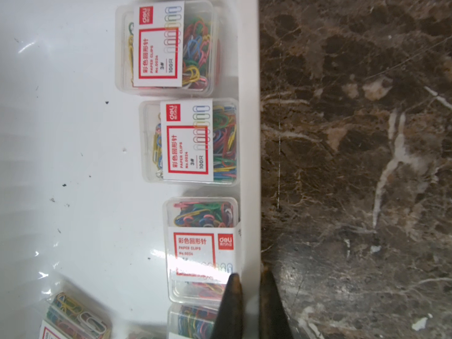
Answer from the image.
<question>How far should you strafe to line up with the large shallow white plastic tray at (x=51, y=128) in millimeters? A rough figure will do. Reply in plain English.</question>
<answer>The lateral shift required before the jaws line up with the large shallow white plastic tray at (x=51, y=128) is 156 mm left.</answer>
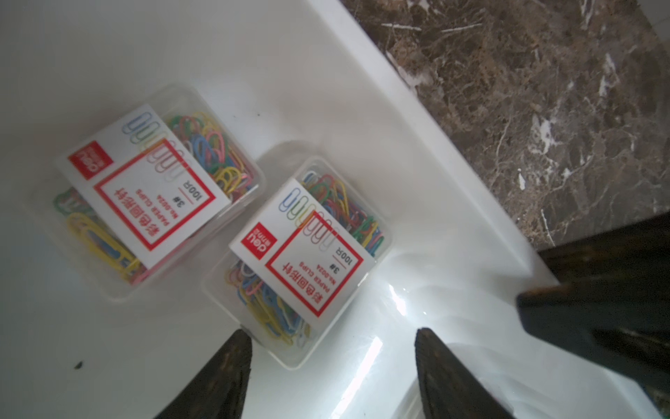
<question>How far should you strafe to line up with the paper clips at (x=306, y=261) in millimeters? A rough figure will do. Reply in plain English.</question>
<answer>The lateral shift required before the jaws line up with the paper clips at (x=306, y=261) is 10 mm left.</answer>
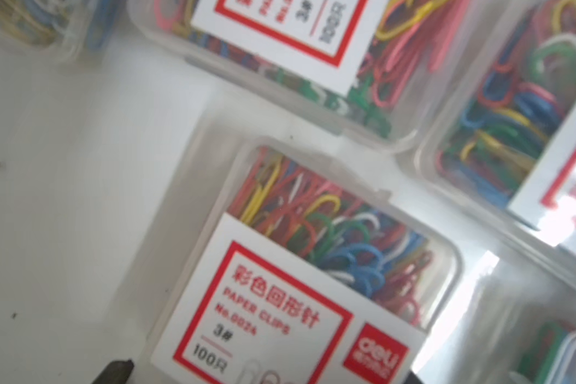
<question>How far should you strafe to line up with the single box at (x=301, y=300) in millimeters? A rough figure will do. Reply in plain English.</question>
<answer>The lateral shift required before the jaws line up with the single box at (x=301, y=300) is 10 mm right.</answer>
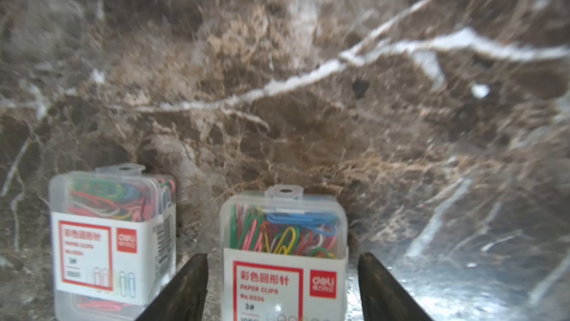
<question>How far should you strafe to line up with the paper clip box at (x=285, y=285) in millimeters? A rough figure will do. Reply in plain English.</question>
<answer>The lateral shift required before the jaws line up with the paper clip box is 1 mm right.</answer>
